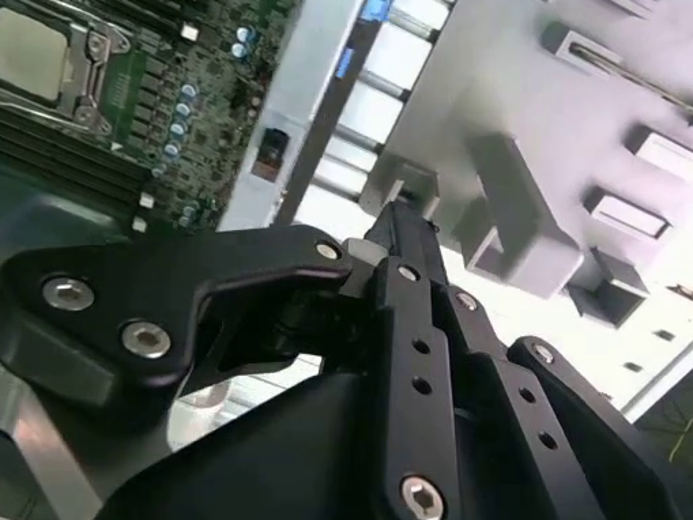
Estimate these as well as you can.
[request] What is the depth value of pixel (34,466)? In centimetres, please.
[reply] 7.4 cm.
[request] Give the 3D distance separating pixel (376,180) and pixel (147,463). In centimetres, please.
[reply] 31.5 cm.
[request] Who's closer to the camera, pixel (424,271) or pixel (441,477)?
[reply] Pixel (441,477).
[request] Tell me how far into the scene pixel (307,11) sits, measured from the camera. In centimetres, please.
[reply] 16.7 cm.
[request] Is pixel (147,463) less than 10 cm out from the lens?
[reply] Yes.
